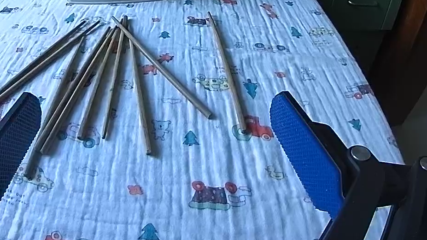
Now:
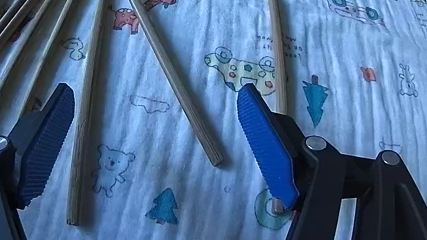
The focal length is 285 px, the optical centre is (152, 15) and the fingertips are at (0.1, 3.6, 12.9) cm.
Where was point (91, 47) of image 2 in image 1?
[136, 83]
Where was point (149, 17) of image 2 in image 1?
[162, 67]
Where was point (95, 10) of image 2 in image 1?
[131, 67]
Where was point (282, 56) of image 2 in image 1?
[230, 74]
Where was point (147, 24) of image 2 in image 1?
[163, 69]
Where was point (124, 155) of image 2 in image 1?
[165, 122]
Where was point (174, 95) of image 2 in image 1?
[182, 95]
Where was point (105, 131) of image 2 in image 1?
[153, 114]
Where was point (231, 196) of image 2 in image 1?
[219, 129]
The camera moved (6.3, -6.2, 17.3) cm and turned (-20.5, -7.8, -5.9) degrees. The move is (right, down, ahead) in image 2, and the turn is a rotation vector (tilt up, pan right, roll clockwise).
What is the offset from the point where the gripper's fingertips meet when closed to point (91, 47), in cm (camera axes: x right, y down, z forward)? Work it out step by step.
In image 1: (136, 83)
Lens distortion: small
With the camera's turn undone = (136, 83) rotated by (20.5, 7.8, 5.9) degrees = (174, -20)
Disparity in x = 174 - 91 = 83 px
Pixels from centre = 174 - 152 = 22 px
Depth = (focal length * move right - pixels from centre * move ahead) / disparity = (285 * 6.3 - 22 * 17.3) / 83 = (1795.5 - 380.6) / 83 = 1414.9 / 83 = 17.0 cm
Right of the camera = (x - centre x) * depth / focal length = (91 - 152) * 17.0 / 285 = -3.6 cm
Down from the camera = (y - centre y) * depth / focal length = (47 - 15) * 17.0 / 285 = 1.9 cm
Offset = (right, down, depth) - fingertips = (-3.6, 1.9, 17.0) - (0.1, 3.6, 12.9) = (-3.7, -1.7, 4.1) cm
Would the fingertips close on that exact spot? no
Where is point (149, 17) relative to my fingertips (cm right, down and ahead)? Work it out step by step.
In image 1: (162, 67)
Lens distortion: small
With the camera's turn undone = (162, 67) rotated by (20.5, 7.8, 5.9) degrees = (201, -33)
Disparity in x = 201 - 149 = 52 px
Pixels from centre = 201 - 152 = 49 px
Depth = (focal length * move right - pixels from centre * move ahead) / disparity = (285 * 6.3 - 49 * 17.3) / 52 = (1795.5 - 847.7) / 52 = 947.8 / 52 = 18.2 cm
Right of the camera = (x - centre x) * depth / focal length = (149 - 152) * 18.2 / 285 = -0.2 cm
Down from the camera = (y - centre y) * depth / focal length = (17 - 15) * 18.2 / 285 = 0.1 cm
Offset = (right, down, depth) - fingertips = (-0.2, 0.1, 18.2) - (0.1, 3.6, 12.9) = (-0.3, -3.5, 5.3) cm
Would the fingertips close on that exact spot? no
